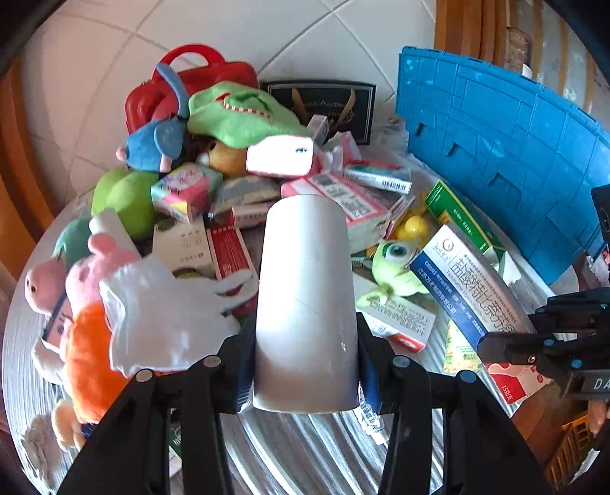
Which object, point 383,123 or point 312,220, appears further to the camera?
point 383,123

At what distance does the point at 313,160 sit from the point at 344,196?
6.9 centimetres

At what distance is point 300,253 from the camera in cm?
9.5

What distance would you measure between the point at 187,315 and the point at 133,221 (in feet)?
0.659

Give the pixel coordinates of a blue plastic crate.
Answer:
(507, 144)

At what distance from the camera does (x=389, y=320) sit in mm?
210

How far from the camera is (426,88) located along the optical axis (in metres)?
0.348

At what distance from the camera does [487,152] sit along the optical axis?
0.277 metres

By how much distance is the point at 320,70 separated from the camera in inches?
22.41

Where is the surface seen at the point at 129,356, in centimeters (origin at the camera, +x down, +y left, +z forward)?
(6.7, 11.9, 11.7)

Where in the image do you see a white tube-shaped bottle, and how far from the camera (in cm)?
(305, 297), 8.5 cm

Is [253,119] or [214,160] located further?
[214,160]

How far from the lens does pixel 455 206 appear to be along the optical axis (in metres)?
0.293

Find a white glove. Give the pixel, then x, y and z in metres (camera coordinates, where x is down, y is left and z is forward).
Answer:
(160, 316), at (0.042, 0.102, 0.142)

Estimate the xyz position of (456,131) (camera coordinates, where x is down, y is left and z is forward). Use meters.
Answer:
(-0.241, -0.293, 0.327)

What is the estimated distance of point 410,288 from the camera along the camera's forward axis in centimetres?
21.5

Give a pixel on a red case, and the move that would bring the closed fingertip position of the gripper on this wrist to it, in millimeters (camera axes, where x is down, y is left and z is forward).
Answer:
(190,88), offset (-347, 207, 180)

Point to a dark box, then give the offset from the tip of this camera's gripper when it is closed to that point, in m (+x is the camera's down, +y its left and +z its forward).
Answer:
[324, 102], offset (-0.393, -0.050, 0.325)

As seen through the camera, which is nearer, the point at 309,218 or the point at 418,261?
the point at 309,218

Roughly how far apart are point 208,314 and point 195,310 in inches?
0.45

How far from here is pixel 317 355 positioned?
0.075 metres

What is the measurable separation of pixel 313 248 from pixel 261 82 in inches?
19.80
